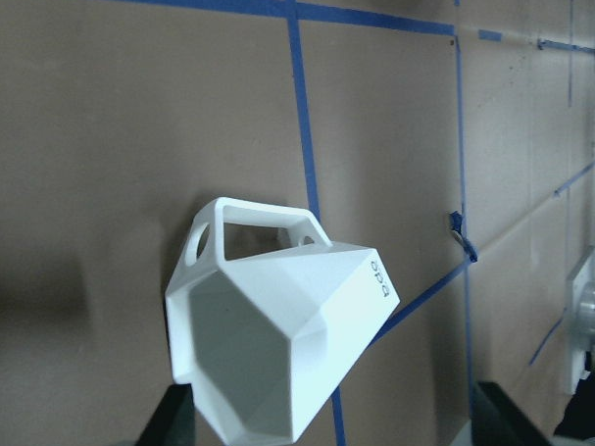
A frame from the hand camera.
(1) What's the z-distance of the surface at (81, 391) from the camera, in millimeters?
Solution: 185 millimeters
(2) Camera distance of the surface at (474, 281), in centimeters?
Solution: 57.5 centimeters
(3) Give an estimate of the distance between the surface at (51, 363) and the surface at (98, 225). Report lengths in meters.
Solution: 0.056 meters
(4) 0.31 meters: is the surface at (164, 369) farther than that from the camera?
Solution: no
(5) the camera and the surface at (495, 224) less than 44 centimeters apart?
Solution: no
